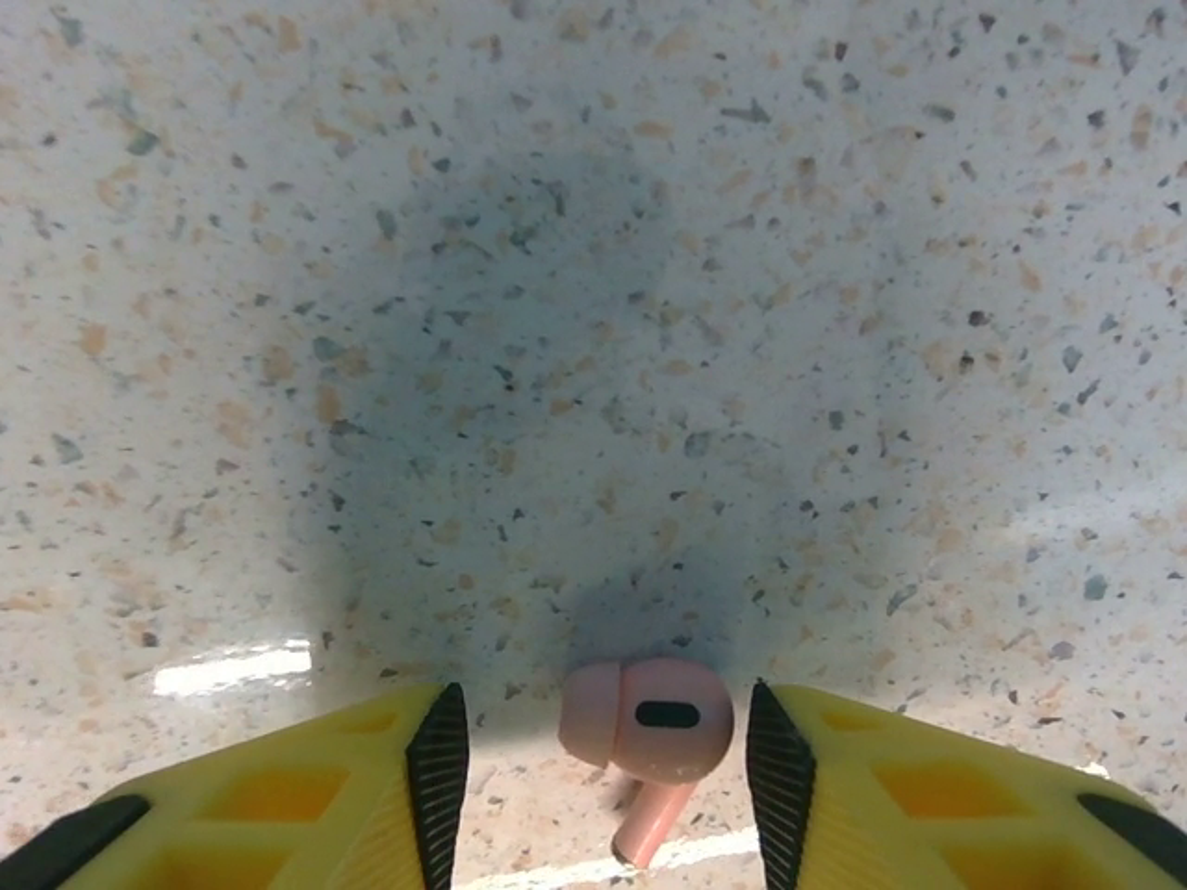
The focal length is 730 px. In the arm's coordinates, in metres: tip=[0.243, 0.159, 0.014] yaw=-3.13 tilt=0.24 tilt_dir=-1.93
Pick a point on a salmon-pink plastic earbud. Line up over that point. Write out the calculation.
Salmon-pink plastic earbud: pixel (650, 714)
Spot straight below the gripper: (606, 722)
Error right in the picture ≈ 0.004 m
Error up in the picture ≈ 0.005 m
Picture right, in the arm's axes = (cos(yaw), sin(yaw)) = (cos(-3.13), sin(-3.13)) = (-1.000, -0.012)
Picture up, in the arm's axes = (-sin(yaw), cos(yaw)) = (0.012, -1.000)
Move = error right × picture right + error up × picture up = 0.004 × (-1.000, -0.012) + 0.005 × (0.012, -1.000) = (-0.004, -0.005) m
New position = tip + move = (0.243, 0.159) + (-0.004, -0.005) = (0.239, 0.154) m
Distance to move = √((-0.004)² + (-0.005)²) = 0.006 m
Lined up before the move (within 0.02 m)? 0.006 < 0.02, so yes
